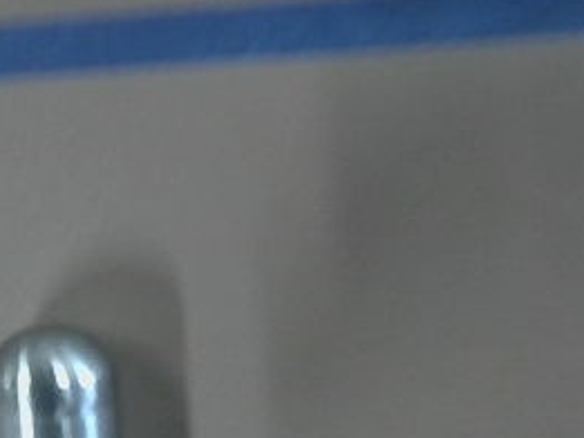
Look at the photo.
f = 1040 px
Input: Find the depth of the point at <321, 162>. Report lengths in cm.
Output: About 18.8 centimeters.
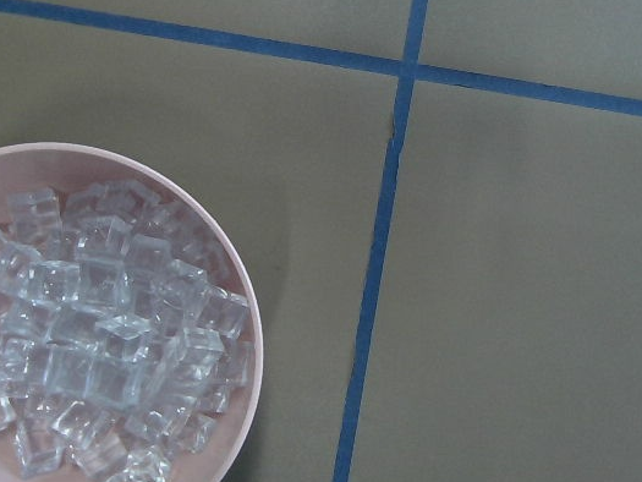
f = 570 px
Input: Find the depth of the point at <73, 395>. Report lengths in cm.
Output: About 31.6 centimeters.
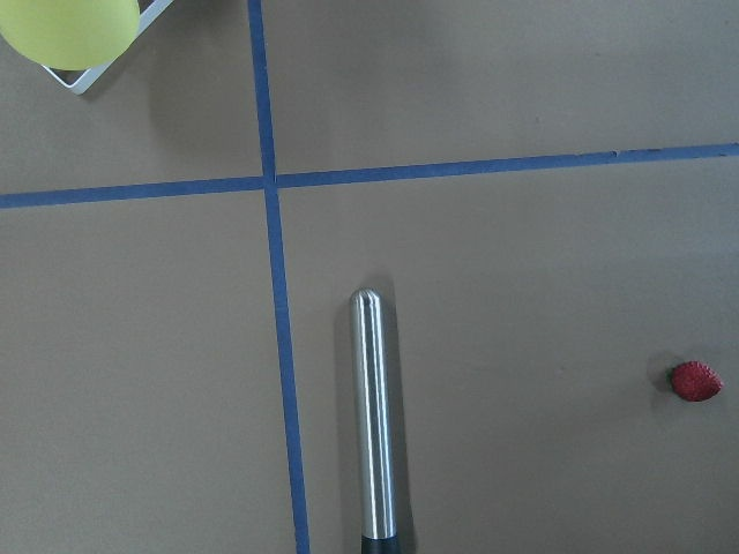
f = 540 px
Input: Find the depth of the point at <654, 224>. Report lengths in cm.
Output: About 41.7 centimeters.
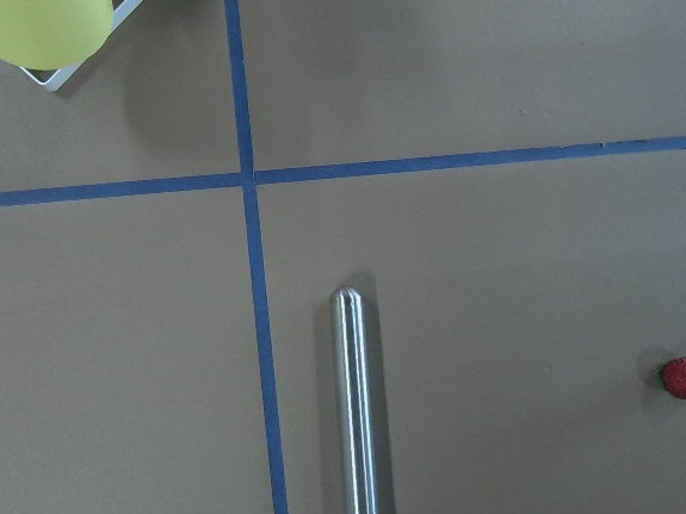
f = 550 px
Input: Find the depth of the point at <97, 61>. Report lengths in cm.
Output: About 39.4 centimeters.
